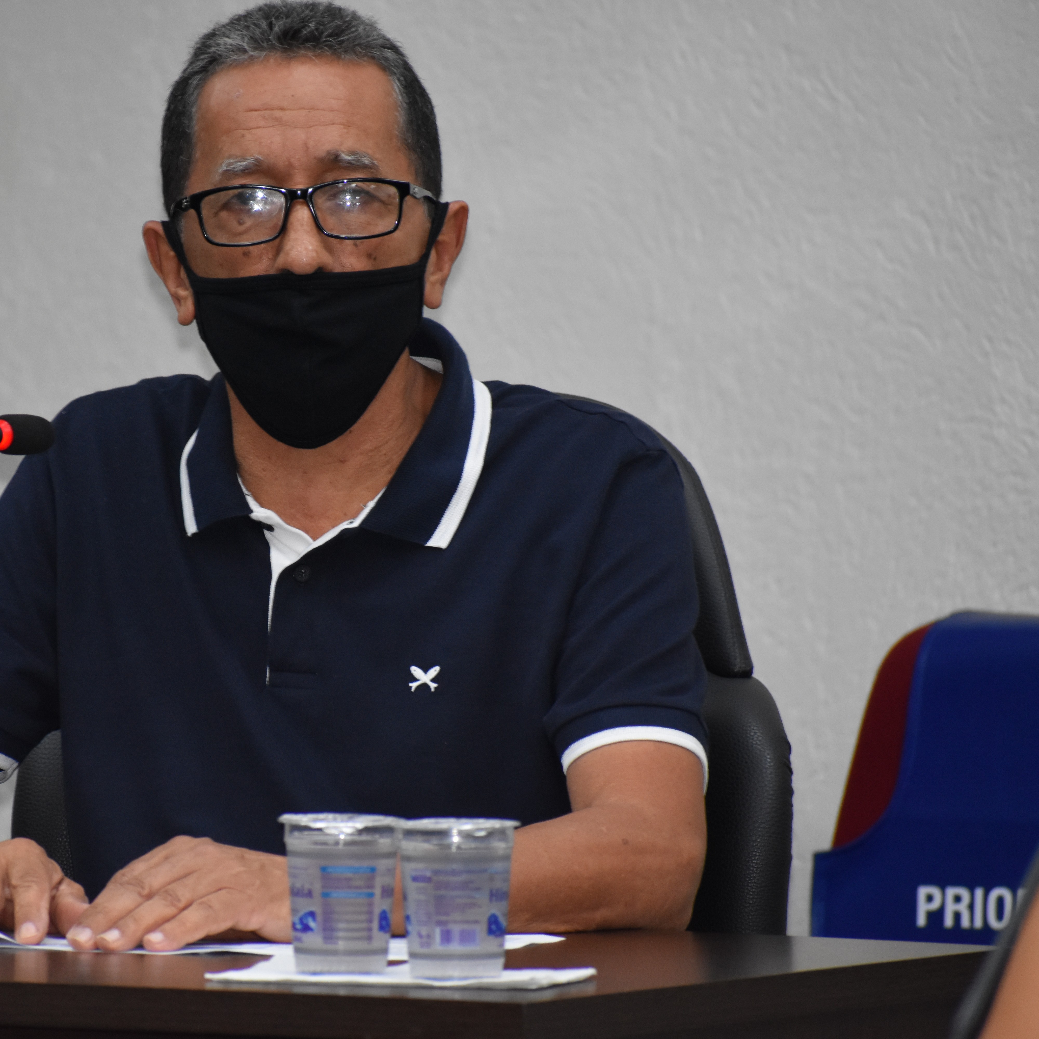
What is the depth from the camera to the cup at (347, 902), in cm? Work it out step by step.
Edge pixels: (340, 812), (340, 972)
True size across the view ~ 9.2 cm
Apparent size = 972 - 812 = 160 px
Focal length ~ 16740 px
Distance from the camera = focal length * true size / apparent size = 16740 * 9.2 / 160 = 962.5 cm
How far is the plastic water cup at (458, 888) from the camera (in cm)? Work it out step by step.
Edge pixels: (458, 818), (458, 978)
True size across the view ~ 9.2 cm
Apparent size = 978 - 818 = 160 px
Distance from the camera = focal length * true size / apparent size = 16740 * 9.2 / 160 = 962.5 cm
